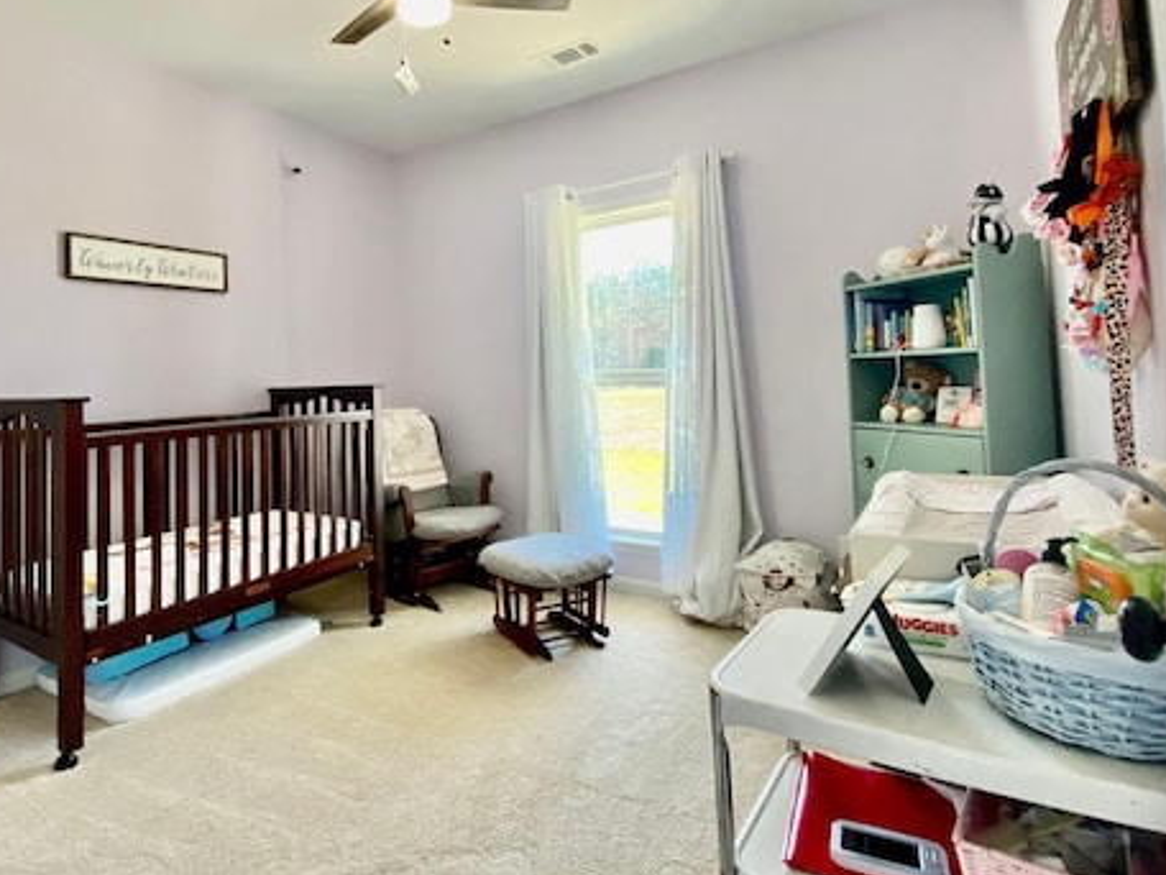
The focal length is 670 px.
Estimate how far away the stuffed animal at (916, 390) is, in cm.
256.6
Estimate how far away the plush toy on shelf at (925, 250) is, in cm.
247.3
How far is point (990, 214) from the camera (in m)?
2.203
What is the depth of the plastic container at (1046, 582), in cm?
84.2
